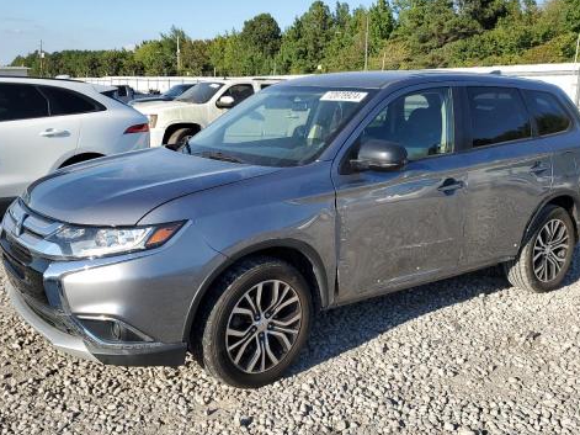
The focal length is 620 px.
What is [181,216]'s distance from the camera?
322 cm

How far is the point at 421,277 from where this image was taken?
4311mm

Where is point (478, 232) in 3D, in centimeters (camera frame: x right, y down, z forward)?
(139, 11, 459)

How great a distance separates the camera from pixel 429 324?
4570mm

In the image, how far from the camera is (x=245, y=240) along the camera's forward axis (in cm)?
335

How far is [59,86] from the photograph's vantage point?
6.91m

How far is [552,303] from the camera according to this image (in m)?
5.09

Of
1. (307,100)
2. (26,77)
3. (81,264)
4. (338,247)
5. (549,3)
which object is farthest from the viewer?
(549,3)

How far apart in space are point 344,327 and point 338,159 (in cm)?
135

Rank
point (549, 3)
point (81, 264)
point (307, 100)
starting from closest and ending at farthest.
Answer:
point (81, 264)
point (307, 100)
point (549, 3)

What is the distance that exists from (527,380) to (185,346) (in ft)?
6.86

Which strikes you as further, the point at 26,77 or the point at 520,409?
the point at 26,77

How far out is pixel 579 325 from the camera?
464cm

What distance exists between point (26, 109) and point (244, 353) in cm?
441

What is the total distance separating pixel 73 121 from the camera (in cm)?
681

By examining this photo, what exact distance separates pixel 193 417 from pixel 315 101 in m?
2.27

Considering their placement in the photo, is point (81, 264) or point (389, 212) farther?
point (389, 212)

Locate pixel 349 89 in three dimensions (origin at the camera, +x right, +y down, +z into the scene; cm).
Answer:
(41, -89, 434)

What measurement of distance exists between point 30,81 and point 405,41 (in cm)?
5563

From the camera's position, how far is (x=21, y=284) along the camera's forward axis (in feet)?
11.6

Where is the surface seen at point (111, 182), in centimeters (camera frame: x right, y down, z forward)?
(-102, -20, 361)

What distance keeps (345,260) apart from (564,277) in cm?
287

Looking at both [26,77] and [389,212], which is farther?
[26,77]
